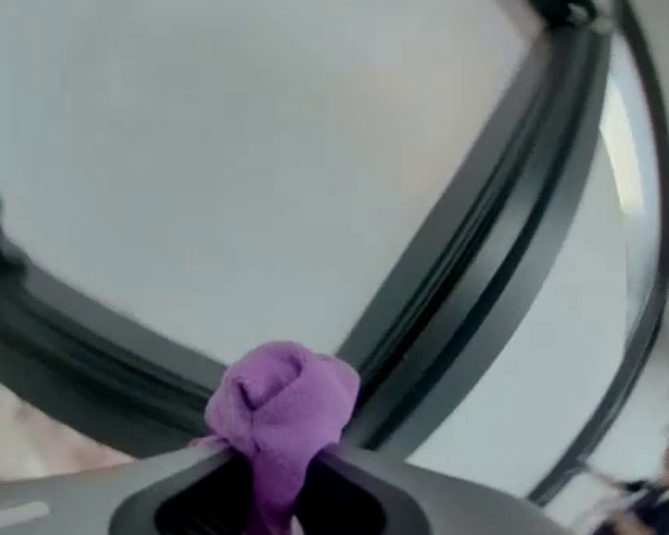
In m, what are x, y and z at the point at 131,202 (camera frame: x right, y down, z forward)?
(-0.219, -0.086, 0.214)

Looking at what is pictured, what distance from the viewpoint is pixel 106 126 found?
184mm

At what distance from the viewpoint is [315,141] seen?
0.886 feet

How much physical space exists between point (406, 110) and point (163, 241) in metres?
0.334

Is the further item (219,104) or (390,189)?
(390,189)

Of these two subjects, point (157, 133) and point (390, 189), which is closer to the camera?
point (157, 133)

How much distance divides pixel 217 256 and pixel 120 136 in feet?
0.594

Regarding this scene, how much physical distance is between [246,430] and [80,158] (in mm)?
336

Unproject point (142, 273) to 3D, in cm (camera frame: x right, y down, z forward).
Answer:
(-22.6, -0.2, 23.3)

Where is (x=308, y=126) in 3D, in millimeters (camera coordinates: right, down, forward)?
(-23, -159, 264)

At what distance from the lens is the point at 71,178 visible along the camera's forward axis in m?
0.178

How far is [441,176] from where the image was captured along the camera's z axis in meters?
0.332

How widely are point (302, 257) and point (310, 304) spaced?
62 mm

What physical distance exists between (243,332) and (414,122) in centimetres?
35.0

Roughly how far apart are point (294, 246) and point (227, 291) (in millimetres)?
98

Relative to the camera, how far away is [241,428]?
0.236ft

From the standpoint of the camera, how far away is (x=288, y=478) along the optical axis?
2.69 inches

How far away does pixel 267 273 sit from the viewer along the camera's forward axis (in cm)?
28.5

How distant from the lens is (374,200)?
0.309m

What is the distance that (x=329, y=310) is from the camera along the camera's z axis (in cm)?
32.2
